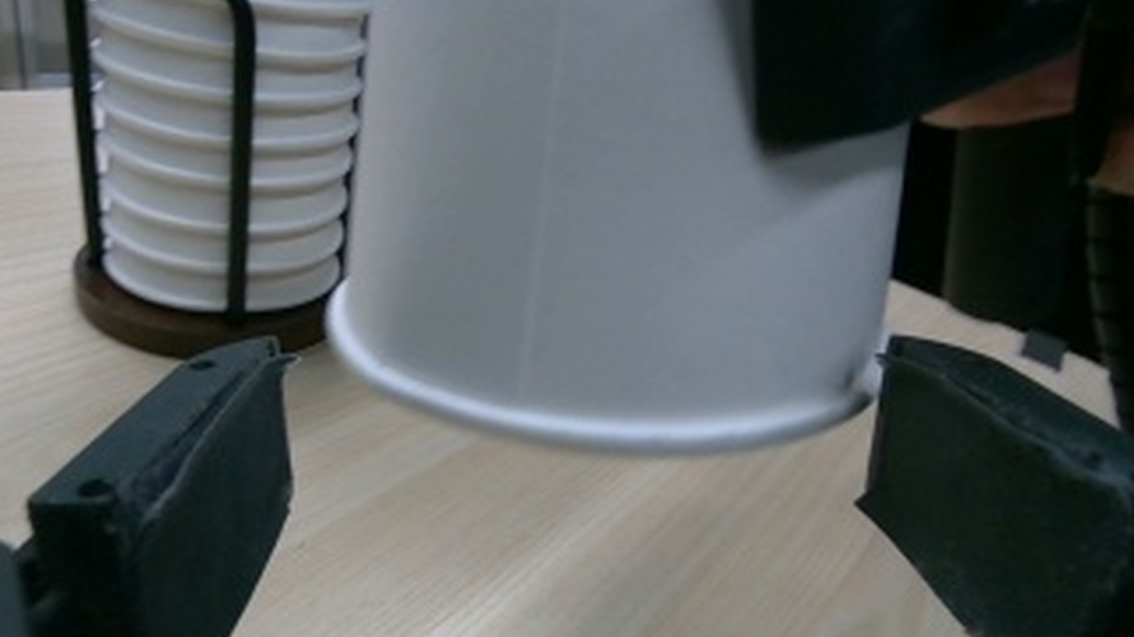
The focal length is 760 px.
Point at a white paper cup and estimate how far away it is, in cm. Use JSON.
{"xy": [610, 292], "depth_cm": 8.0}
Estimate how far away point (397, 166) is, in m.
0.088
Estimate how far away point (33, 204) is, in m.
0.340
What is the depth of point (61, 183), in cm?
36.4
